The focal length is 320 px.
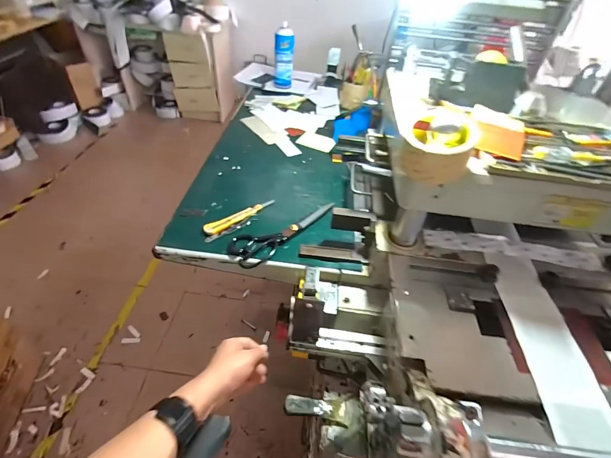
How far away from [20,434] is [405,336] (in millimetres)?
1465

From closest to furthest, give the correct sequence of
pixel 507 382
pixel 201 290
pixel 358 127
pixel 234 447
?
pixel 507 382 → pixel 358 127 → pixel 234 447 → pixel 201 290

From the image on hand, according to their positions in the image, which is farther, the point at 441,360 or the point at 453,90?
the point at 453,90

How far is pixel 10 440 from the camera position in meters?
1.106

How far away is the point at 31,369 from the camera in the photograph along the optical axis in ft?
4.012

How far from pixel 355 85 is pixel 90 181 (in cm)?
187.9

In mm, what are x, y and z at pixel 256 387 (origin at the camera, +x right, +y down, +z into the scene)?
(-194, 624, 1257)

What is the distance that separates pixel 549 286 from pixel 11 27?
2.808 metres

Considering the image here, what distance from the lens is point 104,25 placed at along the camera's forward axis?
2214 mm

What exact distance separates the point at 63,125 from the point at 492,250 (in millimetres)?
2830

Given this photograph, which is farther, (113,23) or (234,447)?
(113,23)

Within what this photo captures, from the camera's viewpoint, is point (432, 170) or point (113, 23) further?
point (113, 23)

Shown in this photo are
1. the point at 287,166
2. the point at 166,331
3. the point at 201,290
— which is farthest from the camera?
the point at 201,290

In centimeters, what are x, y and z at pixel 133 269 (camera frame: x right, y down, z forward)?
(-90.2, 21.5, 167.2)

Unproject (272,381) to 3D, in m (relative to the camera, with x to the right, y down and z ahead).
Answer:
(-0.128, 0.599, 1.250)

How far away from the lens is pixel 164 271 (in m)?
1.630

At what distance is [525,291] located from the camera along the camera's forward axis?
499 mm

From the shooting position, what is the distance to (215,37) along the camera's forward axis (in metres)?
2.286

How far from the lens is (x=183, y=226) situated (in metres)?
0.636

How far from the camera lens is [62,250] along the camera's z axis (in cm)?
166.8

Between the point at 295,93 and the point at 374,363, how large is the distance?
93.8 cm

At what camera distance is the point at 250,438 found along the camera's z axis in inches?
46.07

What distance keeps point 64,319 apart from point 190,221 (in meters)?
1.231
